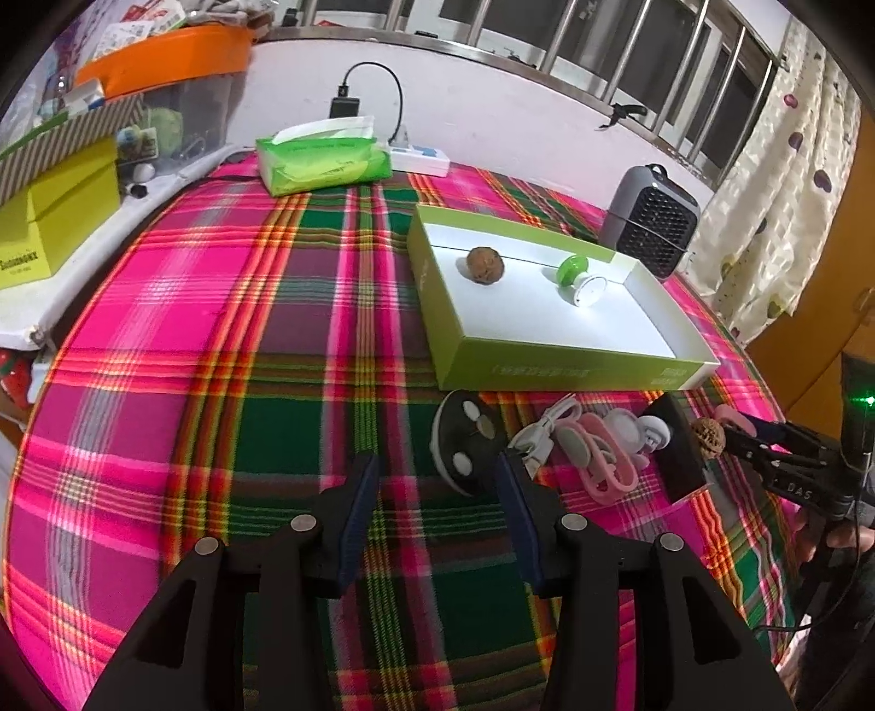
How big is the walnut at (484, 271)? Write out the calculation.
Real span ~ 2.7 cm
Endpoints: (484, 246), (484, 285)
Span in the image = 285 - 246 = 39 px
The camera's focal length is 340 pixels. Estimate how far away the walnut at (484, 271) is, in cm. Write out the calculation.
Depth = focal length * real span / span in the image = 340 * 2.7 / 39 = 23.5 cm
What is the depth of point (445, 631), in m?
0.094
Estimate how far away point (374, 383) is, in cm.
15.8
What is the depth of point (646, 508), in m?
0.146
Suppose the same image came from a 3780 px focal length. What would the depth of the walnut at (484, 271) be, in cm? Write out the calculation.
Depth = focal length * real span / span in the image = 3780 * 2.7 / 39 = 261.7 cm
